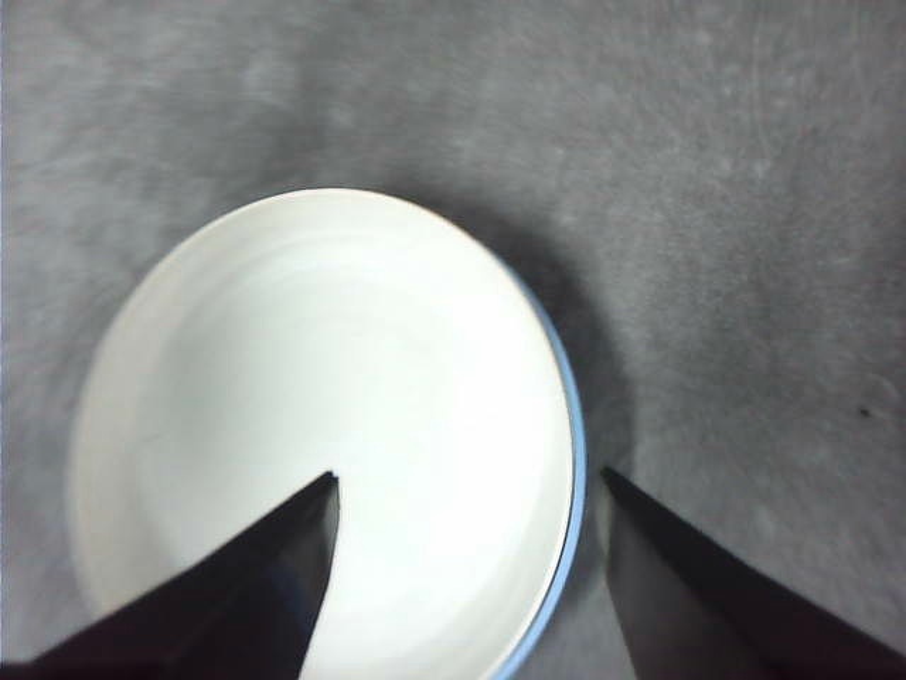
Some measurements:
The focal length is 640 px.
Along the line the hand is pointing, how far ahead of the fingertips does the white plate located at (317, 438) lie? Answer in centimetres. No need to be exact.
13

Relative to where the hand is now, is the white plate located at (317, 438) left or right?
left

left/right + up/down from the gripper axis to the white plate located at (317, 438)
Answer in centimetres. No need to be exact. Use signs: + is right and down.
-6, 6

